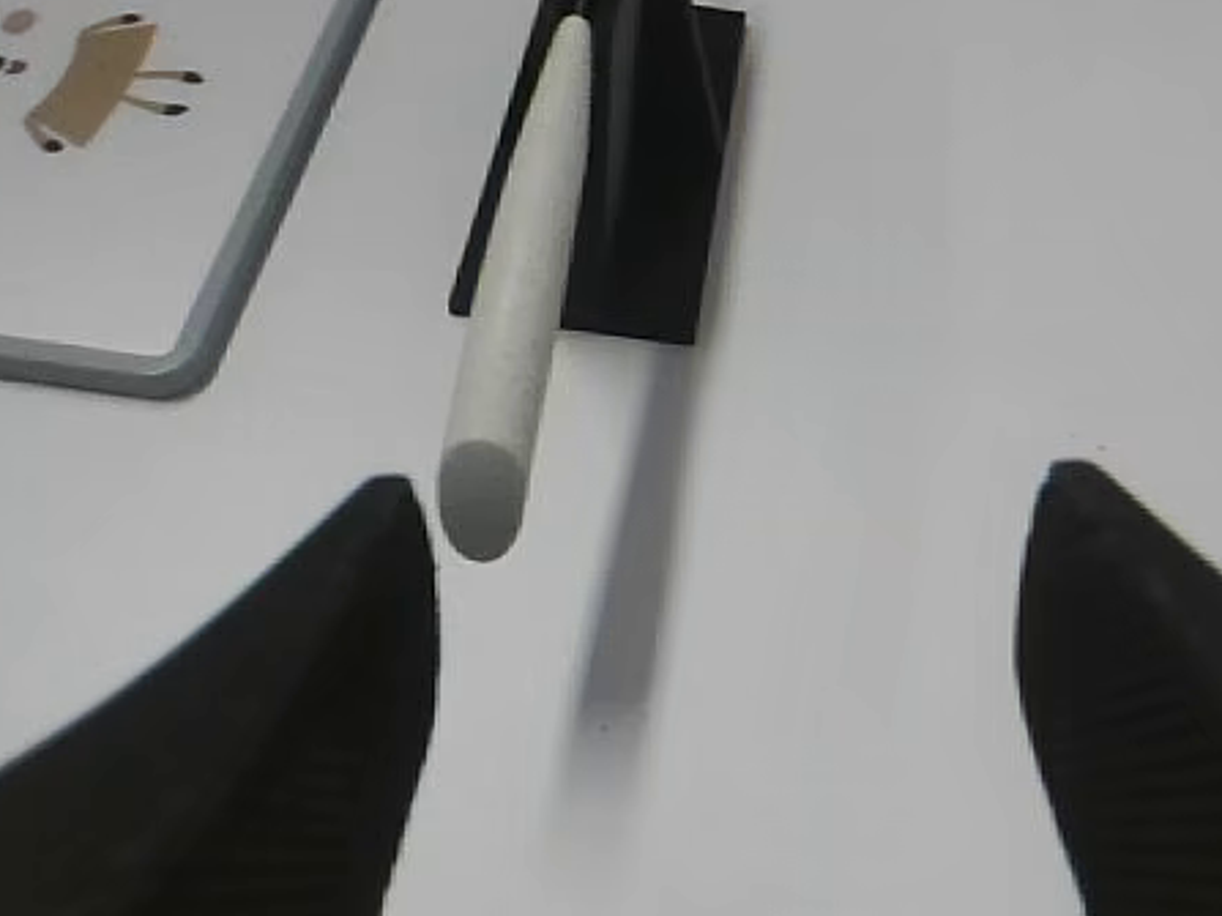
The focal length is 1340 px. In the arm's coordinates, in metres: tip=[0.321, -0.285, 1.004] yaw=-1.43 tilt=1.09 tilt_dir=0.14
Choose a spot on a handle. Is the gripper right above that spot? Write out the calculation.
Handle: pixel (526, 313)
Where the gripper would land: below the image
Gap right in the image ≈ -0.042 m
Gap up in the image ≈ 0.118 m
Image right, in the arm's axes = (cos(yaw), sin(yaw)) = (cos(-1.43), sin(-1.43)) = (0.140, -0.990)
Image up, in the arm's axes = (-sin(yaw), cos(yaw)) = (0.990, 0.140)
Move = gap right × image right + gap up × image up = -0.042 × (0.140, -0.990) + 0.118 × (0.990, 0.140) = (0.111, 0.058) m
New position = tip + move = (0.321, -0.285) + (0.111, 0.058) = (0.432, -0.227) m
Distance to move = √(0.111² + 0.058²) = 0.125 m
Lined up (within 0.02 m)? 0.125 ≥ 0.02, so no
